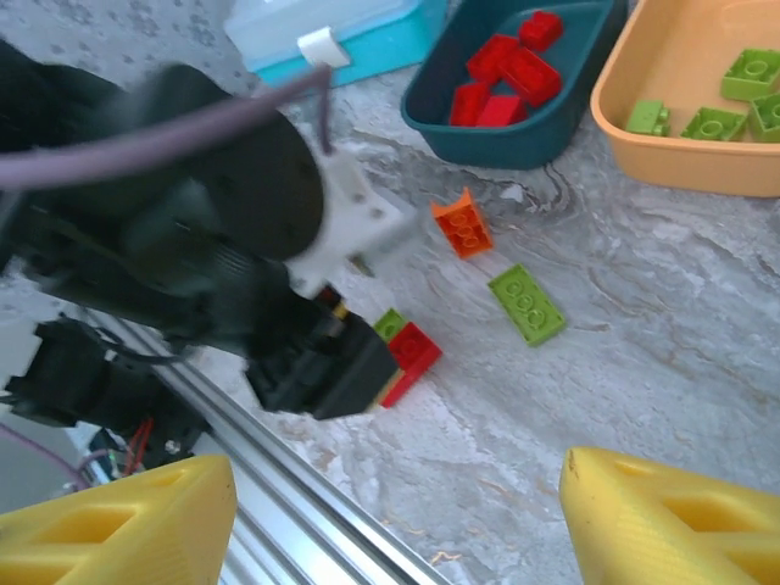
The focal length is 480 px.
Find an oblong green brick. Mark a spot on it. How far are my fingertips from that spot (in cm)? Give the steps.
Where the fingertips would meet: pixel (397, 473), depth ≈ 9.3 cm
Oblong green brick: pixel (528, 306), depth ≈ 35.6 cm
Forward = object depth − fingertip depth = 35.6 − 9.3 = 26.3 cm
Right of the fingertips ≈ 10.1 cm
Down from the fingertips ≈ -2.5 cm
Distance = √(forward² + right² + down²) = √(26.3² + 10.1² + (-2.5)²) = 28.3 cm
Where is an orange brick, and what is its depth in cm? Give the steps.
Location: (461, 224)
Edges: (444, 234), (480, 217)
Size in the image = √((480 − 444)² + (234 − 217)²) = 40 px
True size ≈ 3.2 cm
Distance = focal length × true size / size in the image = 480 × 3.2 / 40 = 38.4 cm
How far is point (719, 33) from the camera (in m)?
0.399
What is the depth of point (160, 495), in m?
0.073
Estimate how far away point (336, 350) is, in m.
0.259
